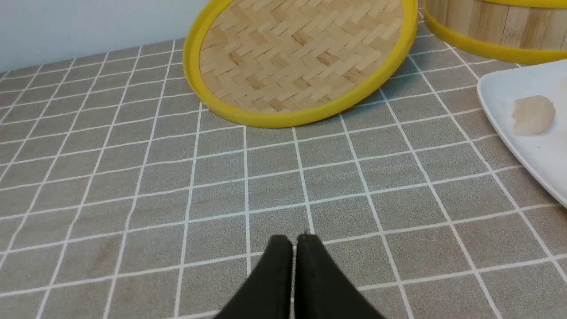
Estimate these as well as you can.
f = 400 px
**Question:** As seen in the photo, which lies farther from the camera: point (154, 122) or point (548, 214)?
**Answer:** Point (154, 122)

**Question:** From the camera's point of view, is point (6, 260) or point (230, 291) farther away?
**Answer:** Point (6, 260)

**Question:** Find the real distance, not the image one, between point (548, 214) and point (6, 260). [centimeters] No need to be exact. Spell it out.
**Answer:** Forty centimetres

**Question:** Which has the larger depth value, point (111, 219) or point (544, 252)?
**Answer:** Point (111, 219)

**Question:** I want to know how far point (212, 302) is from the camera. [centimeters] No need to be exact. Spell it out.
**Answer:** Twenty-six centimetres

